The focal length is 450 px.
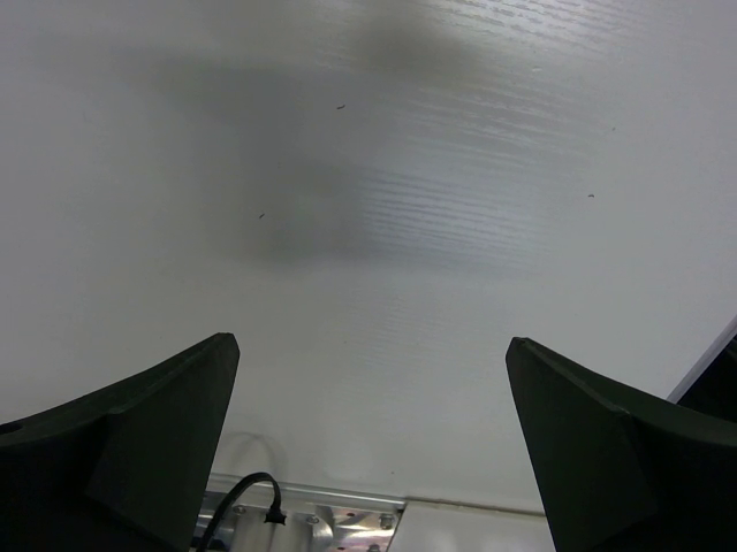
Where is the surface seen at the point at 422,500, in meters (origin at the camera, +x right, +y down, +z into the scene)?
(0.037, 0.182, 0.373)

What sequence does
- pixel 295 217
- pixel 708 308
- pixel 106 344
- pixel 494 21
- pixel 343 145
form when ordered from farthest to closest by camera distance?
1. pixel 106 344
2. pixel 708 308
3. pixel 295 217
4. pixel 343 145
5. pixel 494 21

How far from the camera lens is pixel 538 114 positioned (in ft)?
0.637

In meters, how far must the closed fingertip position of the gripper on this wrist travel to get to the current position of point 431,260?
0.100

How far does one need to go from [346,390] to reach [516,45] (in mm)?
217

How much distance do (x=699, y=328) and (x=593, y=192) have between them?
0.392 ft

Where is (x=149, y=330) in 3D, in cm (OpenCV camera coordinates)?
(-13.7, 2.9, 27.1)

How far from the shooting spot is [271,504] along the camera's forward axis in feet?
1.167

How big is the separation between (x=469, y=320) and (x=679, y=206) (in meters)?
0.119

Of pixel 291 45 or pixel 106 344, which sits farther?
pixel 106 344

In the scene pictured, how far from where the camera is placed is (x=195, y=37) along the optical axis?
179 millimetres

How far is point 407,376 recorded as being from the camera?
0.288 meters

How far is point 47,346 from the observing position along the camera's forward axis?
0.919ft

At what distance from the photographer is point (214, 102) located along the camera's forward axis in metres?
0.194

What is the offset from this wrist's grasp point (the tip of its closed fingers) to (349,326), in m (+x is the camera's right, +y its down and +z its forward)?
(-0.013, 0.004, 0.116)

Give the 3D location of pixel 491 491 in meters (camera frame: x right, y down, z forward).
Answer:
(0.092, 0.169, 0.362)

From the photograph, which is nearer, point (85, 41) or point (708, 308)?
point (85, 41)

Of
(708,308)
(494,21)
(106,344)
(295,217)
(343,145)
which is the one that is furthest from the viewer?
(106,344)

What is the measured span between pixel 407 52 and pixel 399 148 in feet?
0.131

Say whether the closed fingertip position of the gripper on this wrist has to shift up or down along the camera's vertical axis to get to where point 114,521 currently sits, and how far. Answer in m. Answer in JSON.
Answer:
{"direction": "down", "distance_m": 0.021}

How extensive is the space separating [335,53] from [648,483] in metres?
0.177

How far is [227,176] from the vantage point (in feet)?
0.700

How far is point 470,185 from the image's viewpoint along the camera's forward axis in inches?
8.41

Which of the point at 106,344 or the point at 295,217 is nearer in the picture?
the point at 295,217

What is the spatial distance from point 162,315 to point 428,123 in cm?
18.5

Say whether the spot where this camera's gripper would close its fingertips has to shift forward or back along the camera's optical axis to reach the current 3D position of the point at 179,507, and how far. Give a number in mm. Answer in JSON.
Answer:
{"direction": "back", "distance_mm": 42}

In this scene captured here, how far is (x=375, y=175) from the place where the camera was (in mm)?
211
